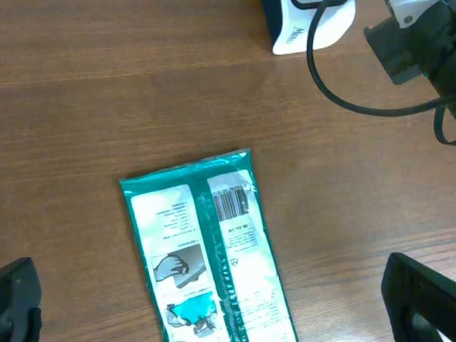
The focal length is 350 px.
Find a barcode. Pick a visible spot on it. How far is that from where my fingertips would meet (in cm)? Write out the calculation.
Where the fingertips would meet: at (210, 274), depth ≈ 9.5 cm
Barcode: at (230, 197), depth ≈ 37.1 cm
Forward = object depth − fingertip depth = 37.1 − 9.5 = 27.6 cm
Right of the fingertips ≈ 1.8 cm
Down from the fingertips ≈ 1.5 cm
Distance = √(forward² + right² + down²) = √(27.6² + 1.8² + 1.5²) = 27.7 cm
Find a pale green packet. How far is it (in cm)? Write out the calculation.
Position in the image: (194, 206)
Edge pixels: (147, 276), (269, 246)
Size in the image = √((269 − 147)² + (276 − 246)²) = 126 px
True size ≈ 13.1 cm
Distance from the camera = focal length × true size / size in the image = 350 × 13.1 / 126 = 36.4 cm
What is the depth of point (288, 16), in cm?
36.6
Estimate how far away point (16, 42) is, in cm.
36.2
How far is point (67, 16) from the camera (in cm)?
37.8
